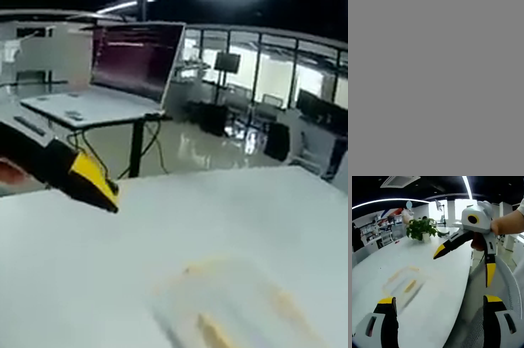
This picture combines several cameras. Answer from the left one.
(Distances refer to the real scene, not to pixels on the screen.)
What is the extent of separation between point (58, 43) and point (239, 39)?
3.37 metres

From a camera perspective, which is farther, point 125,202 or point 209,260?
point 125,202

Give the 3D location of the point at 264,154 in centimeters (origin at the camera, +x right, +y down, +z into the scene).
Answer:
(143.3, -34.2, 453.1)

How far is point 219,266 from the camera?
0.46 metres

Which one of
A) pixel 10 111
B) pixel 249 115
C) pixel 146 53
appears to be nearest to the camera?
pixel 10 111

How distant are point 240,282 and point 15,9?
6.02 meters

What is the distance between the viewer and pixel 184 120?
541.4cm

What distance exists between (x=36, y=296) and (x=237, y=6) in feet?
20.15

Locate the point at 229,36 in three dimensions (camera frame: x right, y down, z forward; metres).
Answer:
(1.259, -2.671, 5.410)

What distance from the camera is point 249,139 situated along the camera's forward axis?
16.911 ft

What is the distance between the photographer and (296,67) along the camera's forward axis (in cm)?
505.8

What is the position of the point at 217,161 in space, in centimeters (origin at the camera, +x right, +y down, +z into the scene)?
(54.2, -16.3, 363.3)

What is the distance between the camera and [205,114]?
5196mm

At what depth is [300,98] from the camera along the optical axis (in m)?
4.56

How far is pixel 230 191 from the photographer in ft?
2.48

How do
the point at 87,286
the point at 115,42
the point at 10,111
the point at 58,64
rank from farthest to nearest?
the point at 58,64 → the point at 115,42 → the point at 87,286 → the point at 10,111

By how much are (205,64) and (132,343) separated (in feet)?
18.26

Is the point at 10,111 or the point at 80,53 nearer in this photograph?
the point at 10,111

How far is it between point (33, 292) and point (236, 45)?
5.99 m

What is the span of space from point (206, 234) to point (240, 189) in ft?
0.93

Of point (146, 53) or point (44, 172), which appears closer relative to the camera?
point (44, 172)

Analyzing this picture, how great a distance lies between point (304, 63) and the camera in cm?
496.9

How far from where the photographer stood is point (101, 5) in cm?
513.3
